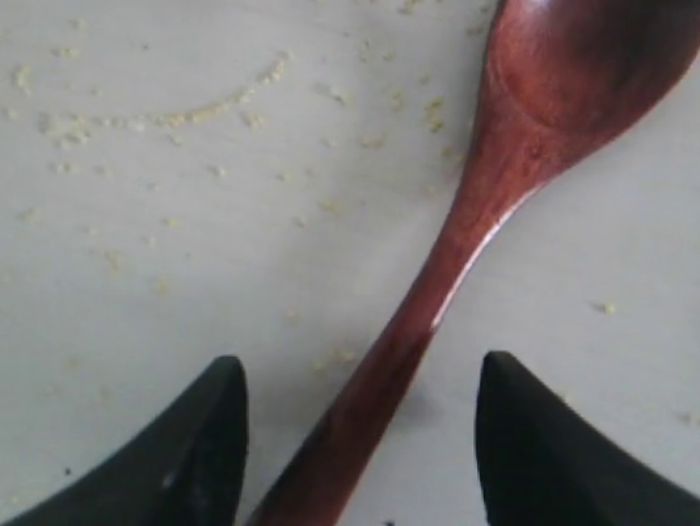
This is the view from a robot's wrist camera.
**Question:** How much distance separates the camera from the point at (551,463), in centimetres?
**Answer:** 8.3

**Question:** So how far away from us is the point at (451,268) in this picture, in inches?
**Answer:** 5.1

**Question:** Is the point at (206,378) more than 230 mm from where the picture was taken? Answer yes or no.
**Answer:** No

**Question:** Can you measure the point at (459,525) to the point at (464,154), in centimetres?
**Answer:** 7.7

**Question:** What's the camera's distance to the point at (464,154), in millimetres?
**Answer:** 141

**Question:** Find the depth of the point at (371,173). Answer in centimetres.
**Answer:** 14.0

